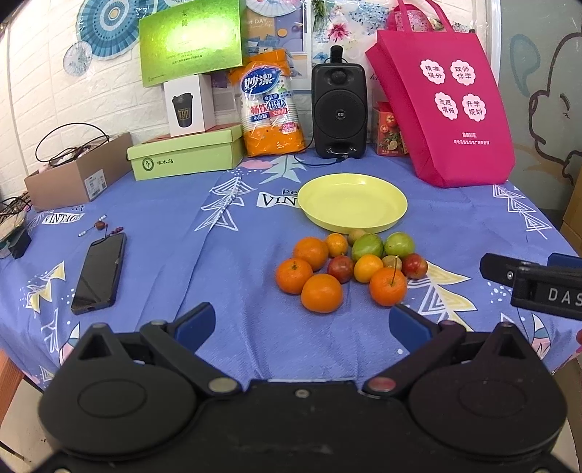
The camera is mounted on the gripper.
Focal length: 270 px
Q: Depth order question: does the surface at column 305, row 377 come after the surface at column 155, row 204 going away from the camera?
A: No
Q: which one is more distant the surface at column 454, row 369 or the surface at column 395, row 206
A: The surface at column 395, row 206
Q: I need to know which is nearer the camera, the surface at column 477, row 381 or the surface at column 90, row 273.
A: The surface at column 477, row 381
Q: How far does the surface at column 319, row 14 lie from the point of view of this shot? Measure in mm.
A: 546 millimetres
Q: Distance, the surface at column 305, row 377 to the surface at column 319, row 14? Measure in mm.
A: 807 millimetres
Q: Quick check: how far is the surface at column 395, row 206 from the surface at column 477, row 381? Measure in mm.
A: 456 millimetres
